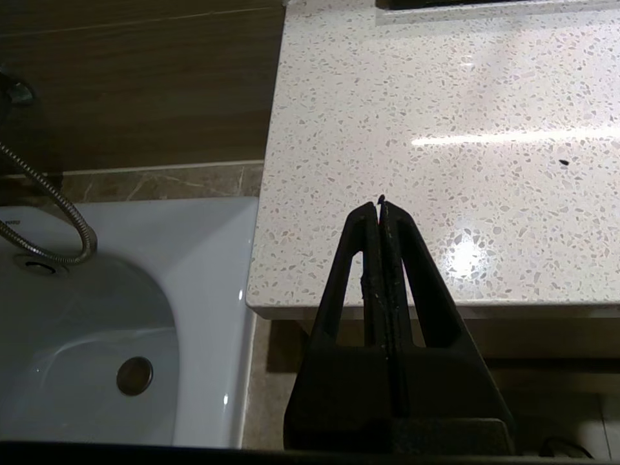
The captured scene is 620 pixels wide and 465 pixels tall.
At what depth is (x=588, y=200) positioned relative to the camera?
0.883 feet

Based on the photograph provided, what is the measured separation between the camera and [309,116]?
349 millimetres

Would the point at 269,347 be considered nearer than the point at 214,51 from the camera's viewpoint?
No

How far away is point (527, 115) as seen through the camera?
309 mm

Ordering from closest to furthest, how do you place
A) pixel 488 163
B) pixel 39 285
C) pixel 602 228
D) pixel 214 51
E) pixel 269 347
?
pixel 602 228 < pixel 488 163 < pixel 214 51 < pixel 269 347 < pixel 39 285

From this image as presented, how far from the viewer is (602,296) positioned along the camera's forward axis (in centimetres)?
24.2

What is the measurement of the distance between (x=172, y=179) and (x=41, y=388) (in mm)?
625

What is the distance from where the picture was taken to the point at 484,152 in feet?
0.991

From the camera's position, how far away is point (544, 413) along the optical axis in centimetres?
90.7

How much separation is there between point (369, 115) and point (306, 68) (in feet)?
0.266

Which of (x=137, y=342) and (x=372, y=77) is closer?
(x=372, y=77)

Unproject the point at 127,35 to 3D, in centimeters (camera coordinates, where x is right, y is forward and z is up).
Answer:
(-19.7, 47.1, 21.4)

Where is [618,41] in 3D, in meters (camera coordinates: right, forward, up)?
(0.252, 0.323, 0.156)

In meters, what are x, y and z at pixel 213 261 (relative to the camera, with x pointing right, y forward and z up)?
(-0.128, 0.571, -0.039)

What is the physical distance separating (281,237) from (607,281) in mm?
214

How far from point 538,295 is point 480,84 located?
179 mm

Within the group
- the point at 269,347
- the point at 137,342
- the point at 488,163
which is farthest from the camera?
the point at 137,342

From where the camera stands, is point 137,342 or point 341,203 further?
point 137,342

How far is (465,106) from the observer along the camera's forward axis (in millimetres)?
324

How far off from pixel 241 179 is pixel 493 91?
415 mm

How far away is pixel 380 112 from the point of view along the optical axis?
33.7 centimetres

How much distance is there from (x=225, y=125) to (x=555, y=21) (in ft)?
1.349

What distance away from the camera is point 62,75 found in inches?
20.83
